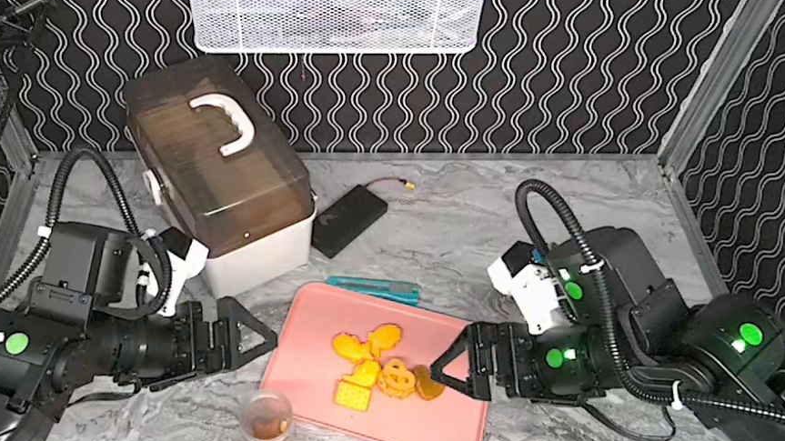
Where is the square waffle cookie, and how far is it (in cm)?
(346, 394), 92.7 cm
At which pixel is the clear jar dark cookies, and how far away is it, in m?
(267, 422), 0.851 m
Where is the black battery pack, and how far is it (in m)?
(354, 211), 1.122 m
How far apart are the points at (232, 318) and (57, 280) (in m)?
0.152
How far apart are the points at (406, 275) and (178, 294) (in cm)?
51.9
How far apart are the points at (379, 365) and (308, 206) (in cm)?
24.5
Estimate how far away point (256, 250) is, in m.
0.932
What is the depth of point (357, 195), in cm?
114.7
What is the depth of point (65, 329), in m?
0.494
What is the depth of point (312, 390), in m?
0.931
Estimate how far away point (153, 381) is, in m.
0.627
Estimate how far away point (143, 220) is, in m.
1.133
